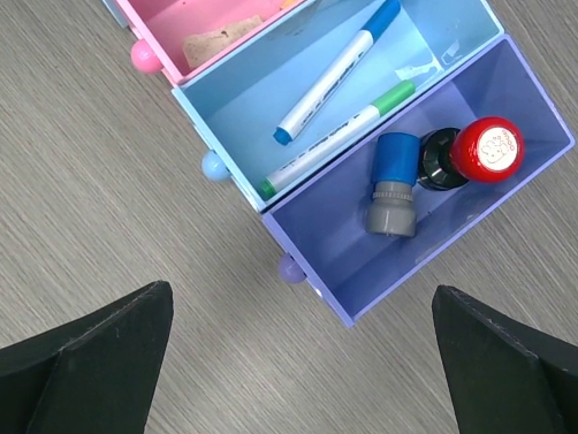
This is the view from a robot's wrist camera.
true distance the surface at column 557, row 394 to the surface at column 469, row 304 (inches): 2
depth to the surface at column 152, row 210 (inches): 12
direct distance the surface at column 454, row 124–the surface at column 479, row 18 (inches): 3
